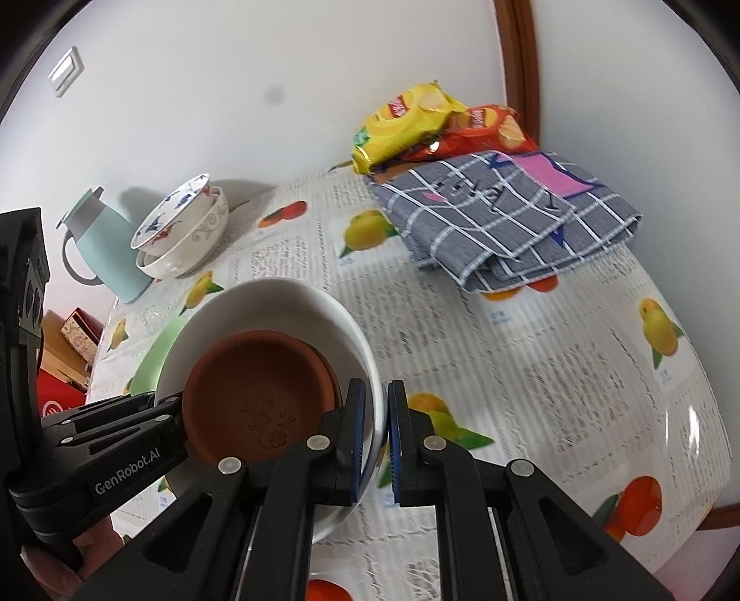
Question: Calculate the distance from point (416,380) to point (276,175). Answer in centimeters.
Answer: 46.6 cm

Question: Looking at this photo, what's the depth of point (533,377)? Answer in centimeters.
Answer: 19.7 cm

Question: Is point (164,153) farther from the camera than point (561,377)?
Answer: yes

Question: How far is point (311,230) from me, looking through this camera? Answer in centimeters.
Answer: 36.3 cm

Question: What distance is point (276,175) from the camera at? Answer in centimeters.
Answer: 47.6 cm

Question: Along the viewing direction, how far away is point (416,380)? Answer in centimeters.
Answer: 22.0 cm

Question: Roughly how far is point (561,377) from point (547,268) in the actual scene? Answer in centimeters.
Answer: 10.6 cm

